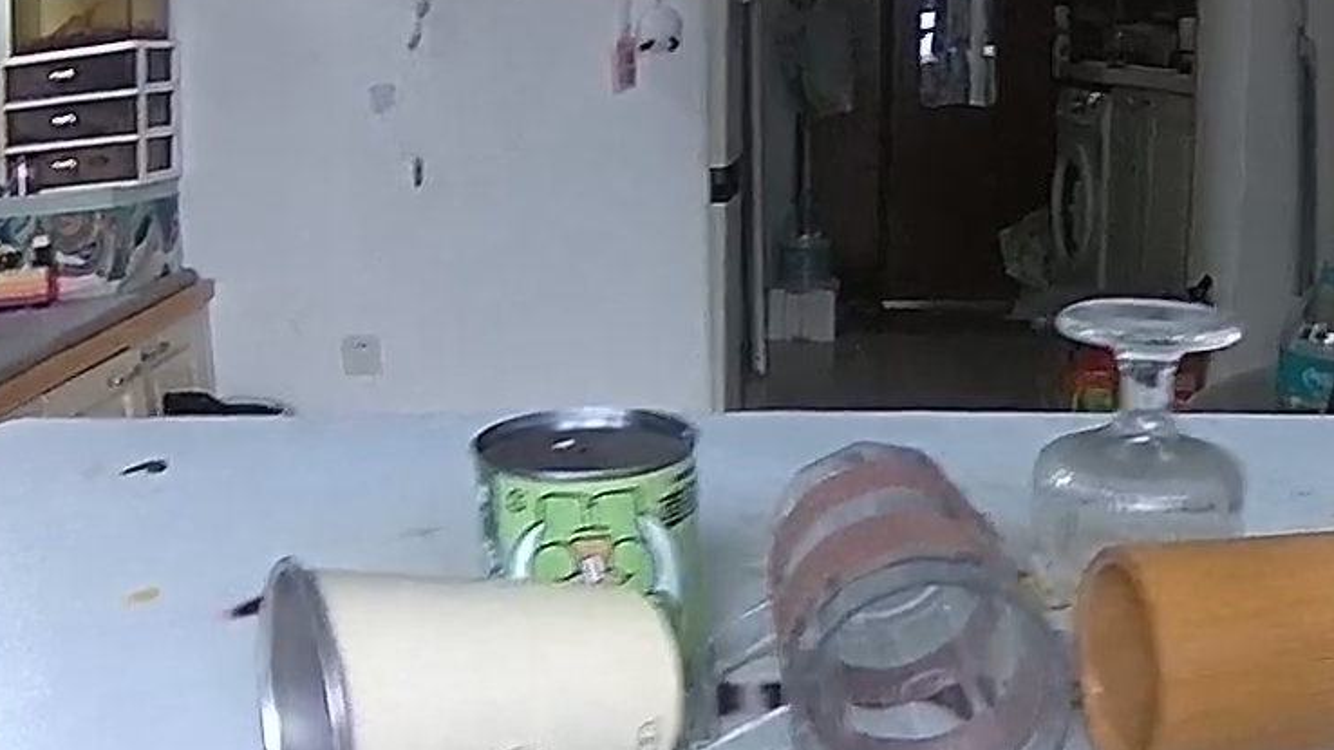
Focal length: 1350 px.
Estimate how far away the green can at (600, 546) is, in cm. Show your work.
True size ≈ 6.6 cm
Edge pixels: (484, 555), (699, 539)
Size in pixels = sqrt((699 - 484)^2 + (555 - 539)^2) = 216 px
Depth = focal length * true size / size in pixels = 1350 * 6.6 / 216 = 41.2 cm
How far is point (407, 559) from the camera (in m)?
0.52
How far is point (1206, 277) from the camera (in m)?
2.67
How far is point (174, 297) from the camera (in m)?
2.29
